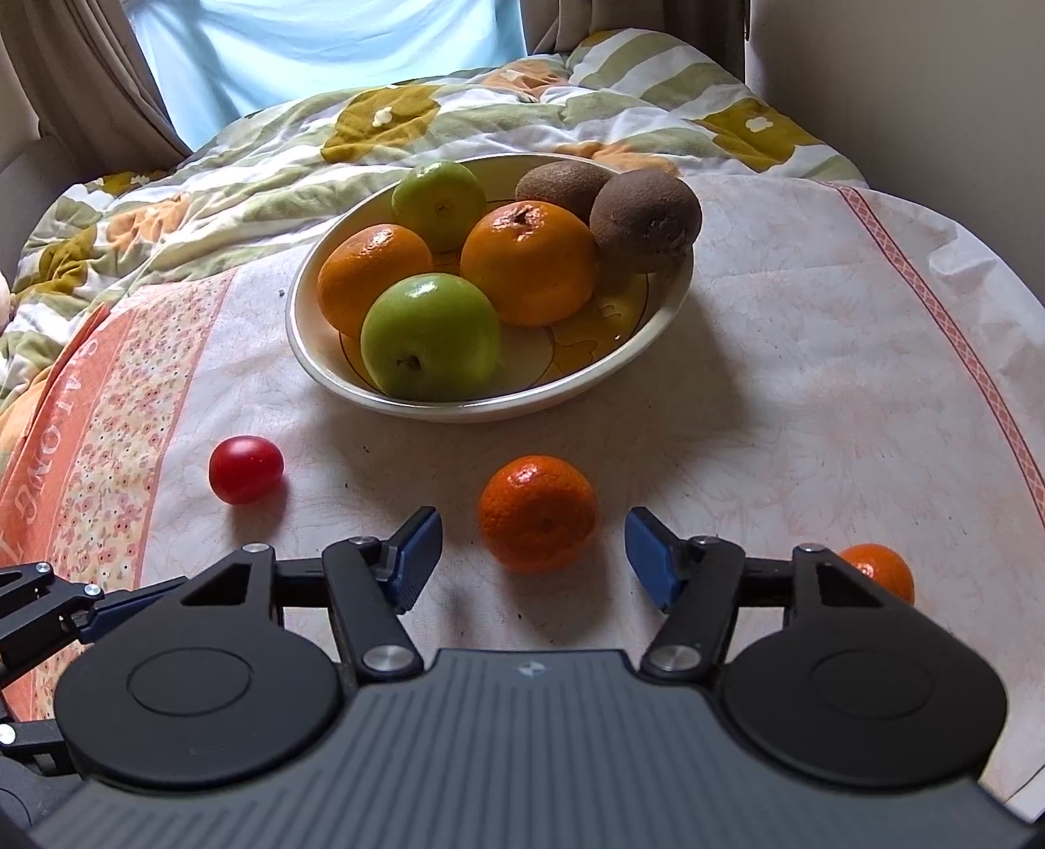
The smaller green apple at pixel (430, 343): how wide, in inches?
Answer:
2.1 in
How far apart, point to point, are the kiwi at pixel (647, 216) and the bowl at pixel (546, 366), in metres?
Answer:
0.078 m
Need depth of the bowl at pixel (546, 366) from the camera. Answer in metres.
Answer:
0.213 m
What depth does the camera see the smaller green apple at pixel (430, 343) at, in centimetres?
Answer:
17.3 cm
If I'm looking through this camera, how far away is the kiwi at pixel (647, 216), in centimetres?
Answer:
18.2 cm
